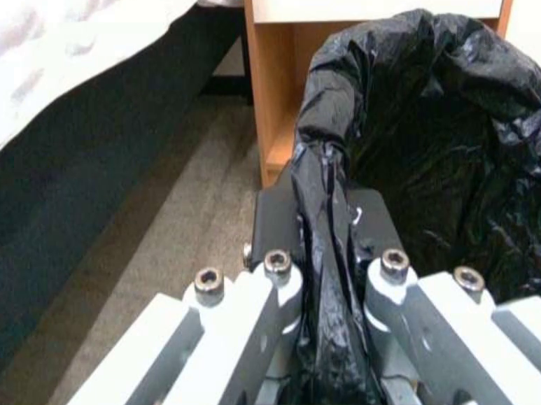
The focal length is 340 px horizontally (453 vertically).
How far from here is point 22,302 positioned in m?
0.31

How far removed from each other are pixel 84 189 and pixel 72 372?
265 mm

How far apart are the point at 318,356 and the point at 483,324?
3.9 centimetres

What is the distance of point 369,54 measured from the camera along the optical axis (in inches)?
5.98

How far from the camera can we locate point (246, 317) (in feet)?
0.26

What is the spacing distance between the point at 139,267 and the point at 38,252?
0.33 meters

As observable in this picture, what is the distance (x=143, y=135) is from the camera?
46.1 centimetres

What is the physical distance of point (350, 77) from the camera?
0.15 metres

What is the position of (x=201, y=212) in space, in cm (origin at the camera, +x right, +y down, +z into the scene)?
(-14.5, 1.5, 72.3)

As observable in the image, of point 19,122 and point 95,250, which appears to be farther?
point 95,250

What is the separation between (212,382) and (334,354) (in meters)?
0.04

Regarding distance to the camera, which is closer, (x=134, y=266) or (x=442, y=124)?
(x=442, y=124)

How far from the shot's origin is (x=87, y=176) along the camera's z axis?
1.209 feet

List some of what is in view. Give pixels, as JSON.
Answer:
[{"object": "black liner", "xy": [479, 164]}]

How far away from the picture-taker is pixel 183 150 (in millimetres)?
891

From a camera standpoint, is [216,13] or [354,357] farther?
[216,13]

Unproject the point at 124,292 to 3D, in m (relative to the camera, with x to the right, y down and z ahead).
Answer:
(-0.254, 0.117, 0.604)

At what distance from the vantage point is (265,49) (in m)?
0.63
